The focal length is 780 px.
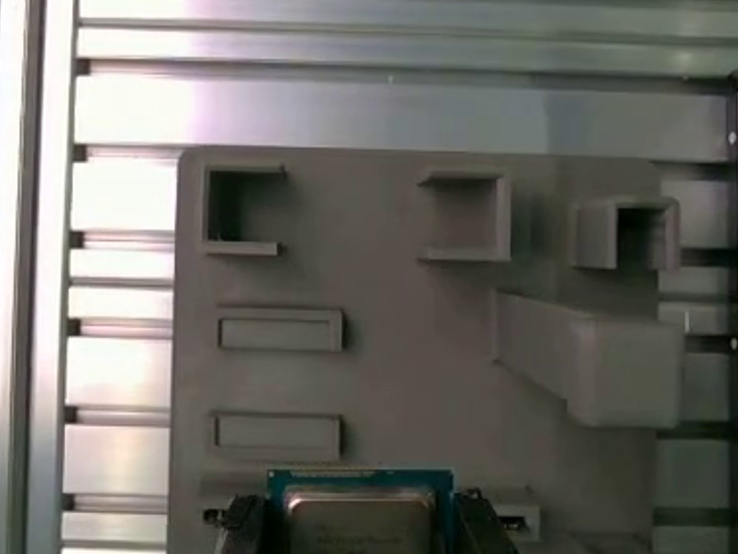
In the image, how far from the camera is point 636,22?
0.360 meters

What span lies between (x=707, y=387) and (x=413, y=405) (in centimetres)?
13.7

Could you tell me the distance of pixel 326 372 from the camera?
0.350 meters

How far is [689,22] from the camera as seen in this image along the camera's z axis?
362 millimetres

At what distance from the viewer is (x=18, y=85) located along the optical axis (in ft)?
1.111

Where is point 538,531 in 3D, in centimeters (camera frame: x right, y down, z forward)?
(7.0, 10.5, 33.7)

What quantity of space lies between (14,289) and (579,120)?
0.270 meters

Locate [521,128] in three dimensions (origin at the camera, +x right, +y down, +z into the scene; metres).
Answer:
(0.069, -0.068, 0.358)

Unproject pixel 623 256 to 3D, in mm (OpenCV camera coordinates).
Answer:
(111, -10, 349)

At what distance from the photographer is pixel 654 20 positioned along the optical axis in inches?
14.19

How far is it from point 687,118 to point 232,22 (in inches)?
8.47

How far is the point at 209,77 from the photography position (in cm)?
34.7

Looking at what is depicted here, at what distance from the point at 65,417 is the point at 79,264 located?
70mm

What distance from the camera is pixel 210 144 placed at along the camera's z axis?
0.348 meters

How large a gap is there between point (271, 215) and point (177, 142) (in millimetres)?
55

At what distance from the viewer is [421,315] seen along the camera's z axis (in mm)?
352

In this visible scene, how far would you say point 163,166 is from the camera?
34.8 cm

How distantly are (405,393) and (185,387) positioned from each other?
9.8 cm
